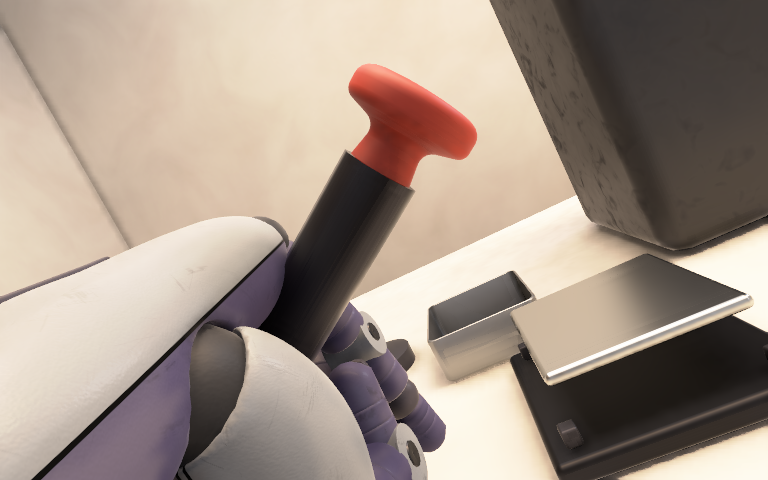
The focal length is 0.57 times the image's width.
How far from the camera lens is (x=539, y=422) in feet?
1.129

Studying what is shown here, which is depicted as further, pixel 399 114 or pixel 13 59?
pixel 13 59

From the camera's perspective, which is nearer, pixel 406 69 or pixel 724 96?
pixel 724 96

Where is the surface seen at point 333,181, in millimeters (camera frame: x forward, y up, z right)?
(114, 15, -13)

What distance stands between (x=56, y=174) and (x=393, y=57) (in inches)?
62.71

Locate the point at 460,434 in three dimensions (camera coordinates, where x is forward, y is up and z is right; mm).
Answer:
(408, -178, 70)

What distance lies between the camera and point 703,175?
50.2 centimetres

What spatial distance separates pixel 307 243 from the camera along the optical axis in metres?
0.116

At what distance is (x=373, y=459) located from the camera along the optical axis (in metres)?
0.118

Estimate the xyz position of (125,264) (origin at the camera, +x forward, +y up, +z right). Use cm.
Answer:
(8.1, -0.4, -4.7)

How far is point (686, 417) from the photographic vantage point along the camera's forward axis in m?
0.281

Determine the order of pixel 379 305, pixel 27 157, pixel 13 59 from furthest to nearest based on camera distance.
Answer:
1. pixel 13 59
2. pixel 27 157
3. pixel 379 305

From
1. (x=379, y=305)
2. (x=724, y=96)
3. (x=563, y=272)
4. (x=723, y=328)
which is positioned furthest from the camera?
(x=379, y=305)

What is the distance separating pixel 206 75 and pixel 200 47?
4.84 inches

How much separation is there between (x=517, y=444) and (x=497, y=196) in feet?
5.650

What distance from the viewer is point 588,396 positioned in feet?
1.130

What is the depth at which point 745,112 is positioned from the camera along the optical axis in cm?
48.7

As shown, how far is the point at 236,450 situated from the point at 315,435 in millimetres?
14

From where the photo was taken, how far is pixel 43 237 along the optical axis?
1791 mm

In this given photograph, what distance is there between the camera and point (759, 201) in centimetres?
50.1

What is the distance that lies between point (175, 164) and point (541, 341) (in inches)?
84.15

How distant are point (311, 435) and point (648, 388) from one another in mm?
324
